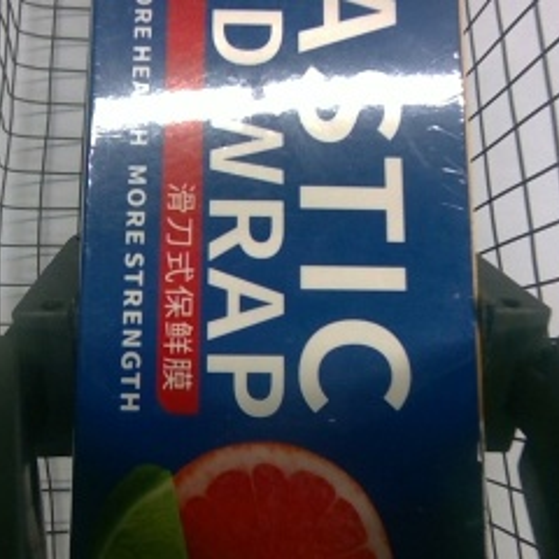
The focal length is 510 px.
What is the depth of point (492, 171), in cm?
18.4
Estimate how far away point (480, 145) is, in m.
0.186
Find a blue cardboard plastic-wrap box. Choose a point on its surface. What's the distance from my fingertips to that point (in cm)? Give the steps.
Where the fingertips would meet: pixel (248, 257), depth ≈ 10.8 cm
Blue cardboard plastic-wrap box: pixel (280, 280), depth ≈ 5.7 cm
Forward = object depth − fingertip depth = 5.7 − 10.8 = -5.1 cm
Right of the fingertips ≈ 0.1 cm
Down from the fingertips ≈ 0.5 cm
Total distance = √(forward² + right² + down²) = √((-5.1)² + 0.1² + 0.5²) = 5.1 cm
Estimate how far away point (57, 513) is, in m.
0.155
